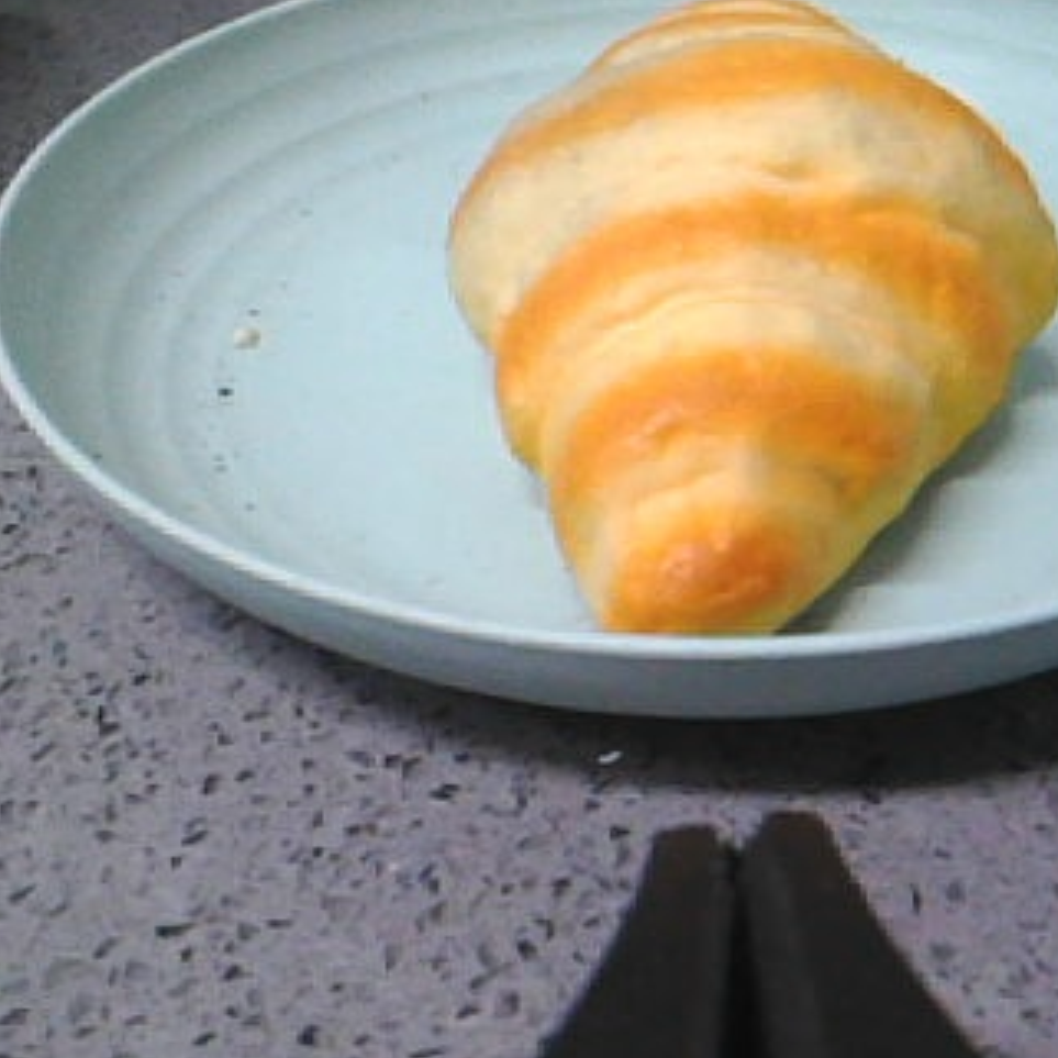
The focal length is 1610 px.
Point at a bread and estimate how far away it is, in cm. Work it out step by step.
Position in the image: (753, 268)
Edges: (549, 488), (923, 80)
Apparent size = √((923 - 549)² + (488 - 80)²) = 553 px
Actual size ≈ 7.2 cm
Depth = focal length × actual size / apparent size = 1610 × 7.2 / 553 = 21.0 cm
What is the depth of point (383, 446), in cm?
22.9
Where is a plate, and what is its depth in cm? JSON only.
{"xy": [219, 318], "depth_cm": 25.1}
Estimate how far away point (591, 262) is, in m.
0.201
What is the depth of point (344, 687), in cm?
19.5
